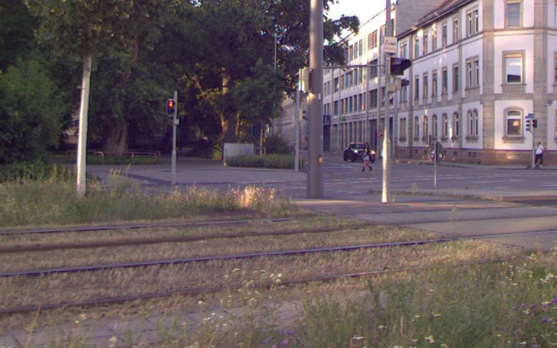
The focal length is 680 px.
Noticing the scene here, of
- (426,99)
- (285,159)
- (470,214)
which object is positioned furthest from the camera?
(426,99)

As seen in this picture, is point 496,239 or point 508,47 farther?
point 508,47

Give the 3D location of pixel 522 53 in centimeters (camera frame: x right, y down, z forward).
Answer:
(1718, -818, 4703)

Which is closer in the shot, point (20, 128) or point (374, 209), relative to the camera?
point (374, 209)

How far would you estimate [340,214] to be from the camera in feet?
37.8

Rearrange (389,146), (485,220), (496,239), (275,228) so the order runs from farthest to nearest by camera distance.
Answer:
(389,146) → (485,220) → (275,228) → (496,239)

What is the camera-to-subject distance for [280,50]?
4707 cm

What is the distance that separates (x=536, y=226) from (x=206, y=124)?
68887 mm

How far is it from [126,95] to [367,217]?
28499mm

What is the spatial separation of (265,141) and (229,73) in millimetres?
13685

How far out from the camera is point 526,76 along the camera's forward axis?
46995 mm

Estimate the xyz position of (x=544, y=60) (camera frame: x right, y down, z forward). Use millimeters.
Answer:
(18791, -7695, 47039)

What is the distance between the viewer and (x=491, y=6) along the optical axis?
47750 mm

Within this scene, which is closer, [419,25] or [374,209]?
[374,209]

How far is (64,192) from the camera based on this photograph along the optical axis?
1151 cm

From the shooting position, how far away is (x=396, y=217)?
11318mm

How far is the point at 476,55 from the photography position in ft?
162

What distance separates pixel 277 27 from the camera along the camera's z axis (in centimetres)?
5213

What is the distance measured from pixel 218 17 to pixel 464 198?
31338mm

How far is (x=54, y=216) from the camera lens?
35.0ft

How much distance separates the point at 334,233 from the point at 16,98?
18.9 metres

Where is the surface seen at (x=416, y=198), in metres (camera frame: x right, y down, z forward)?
(3.03, 0.49, 14.87)

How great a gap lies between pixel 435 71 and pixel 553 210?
47.3 m
